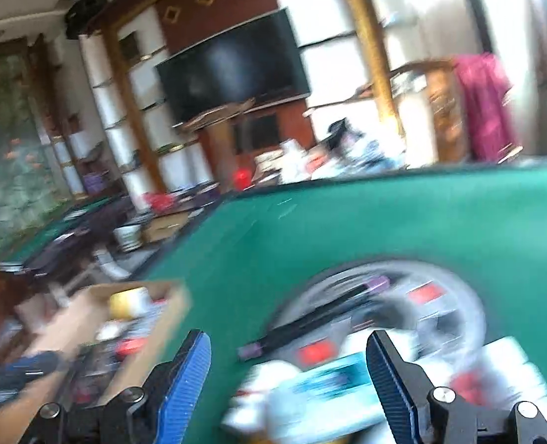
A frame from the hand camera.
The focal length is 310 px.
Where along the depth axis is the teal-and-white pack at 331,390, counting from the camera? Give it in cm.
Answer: About 16.4 centimeters.
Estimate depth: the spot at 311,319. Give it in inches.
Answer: About 11.2 inches from the camera.
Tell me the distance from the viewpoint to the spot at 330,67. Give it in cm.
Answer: It's about 199.5 centimeters away.
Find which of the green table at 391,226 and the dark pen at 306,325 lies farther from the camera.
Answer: The green table, it's more distant.
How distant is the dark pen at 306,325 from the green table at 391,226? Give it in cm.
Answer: It comes to 22.0 centimeters.
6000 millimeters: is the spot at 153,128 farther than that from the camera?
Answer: No
